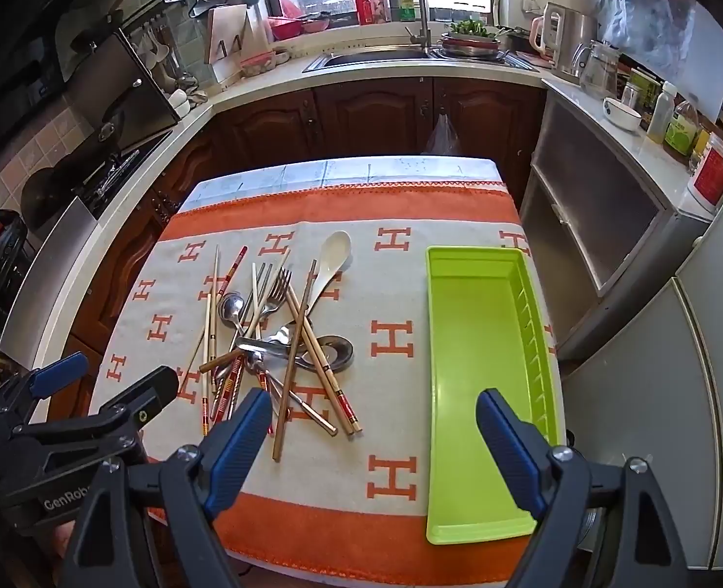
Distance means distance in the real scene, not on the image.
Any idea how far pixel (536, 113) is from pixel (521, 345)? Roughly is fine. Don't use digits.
ninety centimetres
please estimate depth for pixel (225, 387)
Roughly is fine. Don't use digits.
thirty-one centimetres
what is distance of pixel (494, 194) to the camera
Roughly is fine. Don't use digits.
forty-four centimetres
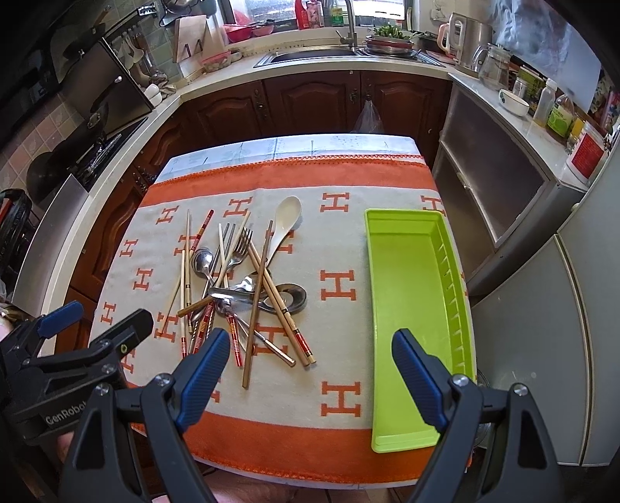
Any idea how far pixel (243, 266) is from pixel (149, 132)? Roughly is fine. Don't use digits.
sixty-four centimetres
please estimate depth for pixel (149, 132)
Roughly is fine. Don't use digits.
fifty-five centimetres
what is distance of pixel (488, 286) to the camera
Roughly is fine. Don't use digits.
seventy-one centimetres
